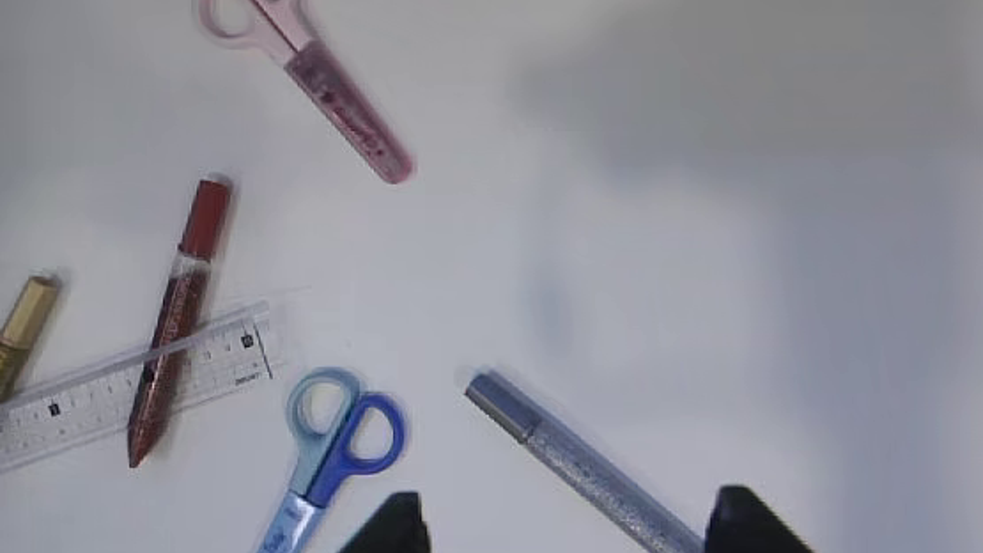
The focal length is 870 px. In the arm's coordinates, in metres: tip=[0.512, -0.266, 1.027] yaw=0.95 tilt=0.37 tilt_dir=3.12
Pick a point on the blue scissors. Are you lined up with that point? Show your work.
Blue scissors: pixel (328, 461)
Going straight down, the gripper lands at: (675, 326)
Offset right in the image ≈ -0.148 m
Offset up in the image ≈ -0.061 m
Image right, in the arm's axes = (cos(yaw), sin(yaw)) = (cos(0.95), sin(0.95)) = (0.582, 0.813)
Image up, in the arm's axes = (-sin(yaw), cos(yaw)) = (-0.813, 0.582)
Move = offset right × image right + offset up × image up = -0.148 × (0.582, 0.813) + (-0.061) × (-0.813, 0.582) = (-0.037, -0.156) m
New position = tip + move = (0.512, -0.266) + (-0.037, -0.156) = (0.475, -0.422) m
Distance to move = √((-0.037)² + (-0.156)²) = 0.160 m
Lined up (within 0.02 m)? 0.160 ≥ 0.02, so no
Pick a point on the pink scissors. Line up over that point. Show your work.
Pink scissors: pixel (277, 29)
Going straight down, the gripper lands at: (675, 326)
Offset right in the image ≈ -0.172 m
Offset up in the image ≈ 0.124 m
Image right, in the arm's axes = (cos(yaw), sin(yaw)) = (cos(0.95), sin(0.95)) = (0.582, 0.813)
Image up, in the arm's axes = (-sin(yaw), cos(yaw)) = (-0.813, 0.582)
Move = offset right × image right + offset up × image up = -0.172 × (0.582, 0.813) + 0.124 × (-0.813, 0.582) = (-0.201, -0.068) m
New position = tip + move = (0.512, -0.266) + (-0.201, -0.068) = (0.311, -0.334) m
Distance to move = √((-0.201)² + (-0.068)²) = 0.212 m
Lined up before the move (within 0.02 m)? 0.212 ≥ 0.02, so no
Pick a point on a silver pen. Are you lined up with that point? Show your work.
Silver pen: pixel (580, 467)
Going straight down, the gripper lands at: (675, 326)
Offset right in the image ≈ -0.037 m
Offset up in the image ≈ -0.056 m
Image right, in the arm's axes = (cos(yaw), sin(yaw)) = (cos(0.95), sin(0.95)) = (0.582, 0.813)
Image up, in the arm's axes = (-sin(yaw), cos(yaw)) = (-0.813, 0.582)
Move = offset right × image right + offset up × image up = -0.037 × (0.582, 0.813) + (-0.056) × (-0.813, 0.582) = (0.024, -0.063) m
New position = tip + move = (0.512, -0.266) + (0.024, -0.063) = (0.536, -0.329) m
Distance to move = √(0.024² + (-0.063)²) = 0.067 m
Lined up (within 0.02 m)? 0.067 ≥ 0.02, so no
